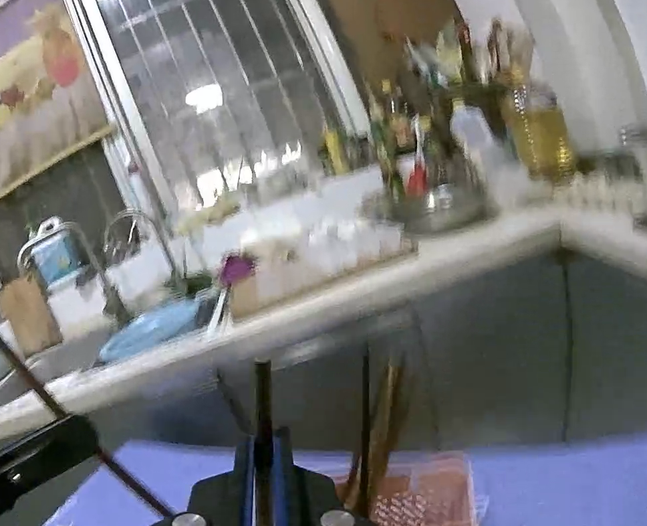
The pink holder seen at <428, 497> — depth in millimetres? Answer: 293
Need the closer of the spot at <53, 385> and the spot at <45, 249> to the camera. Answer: spot at <53, 385>
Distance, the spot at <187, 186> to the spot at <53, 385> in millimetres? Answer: 816
